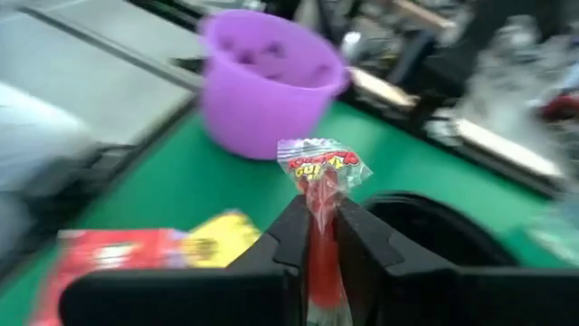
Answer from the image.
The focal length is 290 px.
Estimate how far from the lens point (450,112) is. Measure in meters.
0.538 meters
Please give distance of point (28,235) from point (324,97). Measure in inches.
11.7 inches
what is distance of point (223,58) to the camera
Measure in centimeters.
28.8 centimeters
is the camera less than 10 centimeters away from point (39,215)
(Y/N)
N
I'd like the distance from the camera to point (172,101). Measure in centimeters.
44.4 centimeters
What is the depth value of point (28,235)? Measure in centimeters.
24.4 centimeters
